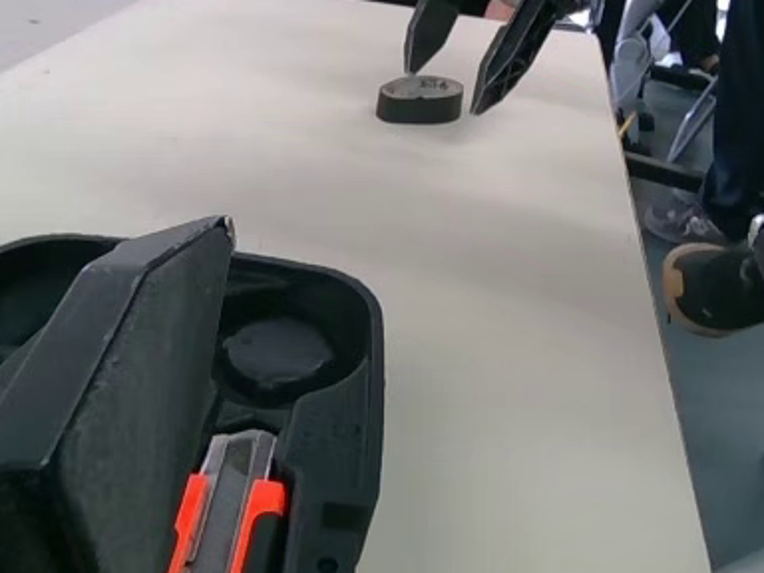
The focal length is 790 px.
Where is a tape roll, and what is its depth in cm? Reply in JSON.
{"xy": [418, 100], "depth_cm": 48.4}
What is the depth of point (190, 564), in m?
0.186
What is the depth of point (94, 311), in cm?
7.1
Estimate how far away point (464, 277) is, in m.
0.345
